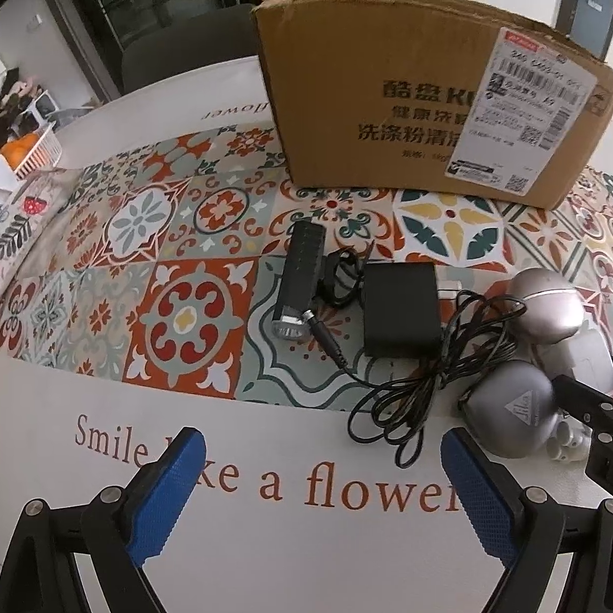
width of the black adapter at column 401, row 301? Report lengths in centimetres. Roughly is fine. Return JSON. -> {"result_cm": 4}
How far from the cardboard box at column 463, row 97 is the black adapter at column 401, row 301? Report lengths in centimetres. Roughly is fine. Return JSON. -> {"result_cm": 13}
